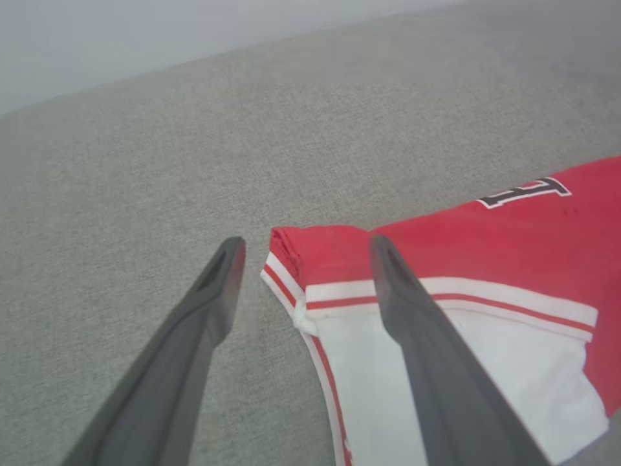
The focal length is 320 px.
In this image, the depth of point (530,101) is roughly 0.28 m.
In this image, the depth of point (366,144) is roughly 0.26 m.
In this image, the depth of point (588,312) is roughly 0.18 m.
In this image, the depth of point (365,430) is roughly 0.16 m.
